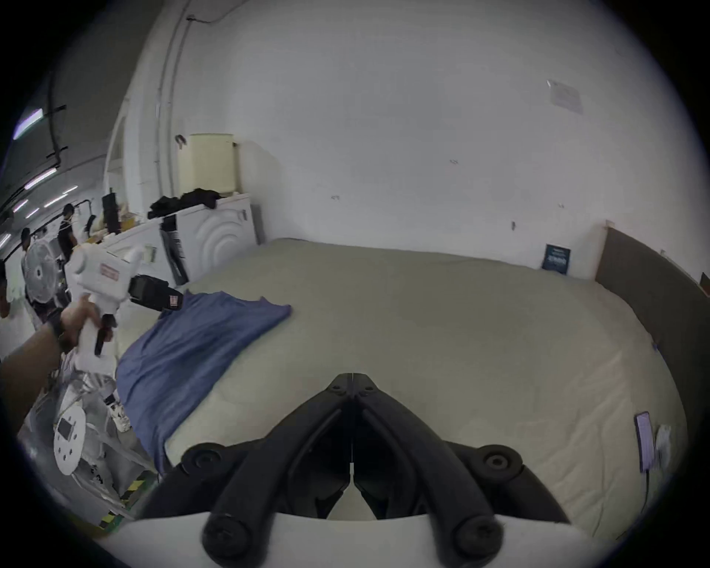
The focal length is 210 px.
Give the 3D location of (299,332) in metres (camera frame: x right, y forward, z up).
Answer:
(-0.134, 0.484, -0.117)

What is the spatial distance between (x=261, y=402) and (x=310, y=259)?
0.712m

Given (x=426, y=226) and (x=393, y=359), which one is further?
(x=426, y=226)

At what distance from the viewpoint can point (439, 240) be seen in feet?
3.329

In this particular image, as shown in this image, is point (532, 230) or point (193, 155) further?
point (193, 155)

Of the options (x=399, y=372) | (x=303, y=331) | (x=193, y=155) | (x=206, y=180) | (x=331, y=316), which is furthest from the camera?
(x=206, y=180)

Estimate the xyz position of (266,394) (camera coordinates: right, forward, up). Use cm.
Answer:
(-16.2, 32.8, -20.2)

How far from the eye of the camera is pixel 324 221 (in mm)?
1229

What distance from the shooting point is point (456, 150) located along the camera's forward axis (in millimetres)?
791

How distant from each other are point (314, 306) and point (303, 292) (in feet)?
0.320

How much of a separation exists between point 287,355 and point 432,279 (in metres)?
0.543

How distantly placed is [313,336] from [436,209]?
0.854 metres

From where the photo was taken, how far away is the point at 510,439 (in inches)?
8.33

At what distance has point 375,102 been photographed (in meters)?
0.813

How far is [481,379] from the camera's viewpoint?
33.0 cm

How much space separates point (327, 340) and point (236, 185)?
56.86 inches

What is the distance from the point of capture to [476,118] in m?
0.673

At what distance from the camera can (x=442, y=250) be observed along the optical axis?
40.54 inches

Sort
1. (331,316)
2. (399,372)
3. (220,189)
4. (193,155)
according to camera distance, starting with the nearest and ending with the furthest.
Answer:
(399,372), (331,316), (193,155), (220,189)

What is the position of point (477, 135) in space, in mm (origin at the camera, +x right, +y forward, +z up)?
(575, 713, 699)

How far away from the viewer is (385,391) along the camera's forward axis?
33.5cm

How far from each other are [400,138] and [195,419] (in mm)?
1257

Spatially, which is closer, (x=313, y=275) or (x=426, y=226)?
(x=313, y=275)
